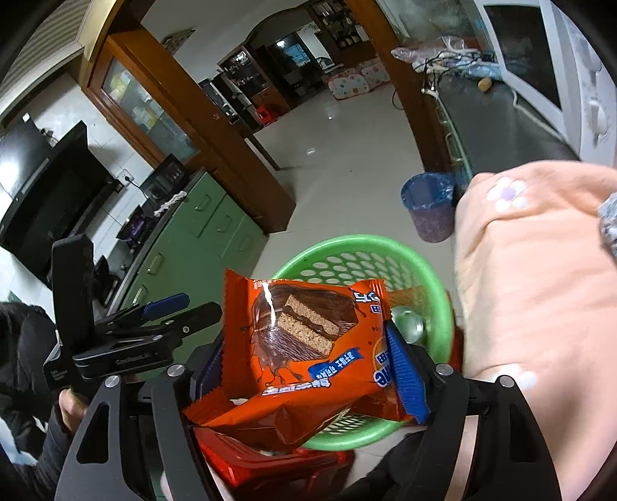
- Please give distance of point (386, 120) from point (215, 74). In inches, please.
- 164.2in
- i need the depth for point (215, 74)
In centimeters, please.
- 365.2cm
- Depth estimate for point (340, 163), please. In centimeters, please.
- 191.2cm
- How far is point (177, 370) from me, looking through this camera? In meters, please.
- 0.071m
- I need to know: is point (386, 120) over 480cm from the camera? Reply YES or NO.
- NO
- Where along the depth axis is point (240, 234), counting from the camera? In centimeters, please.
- 155.9cm
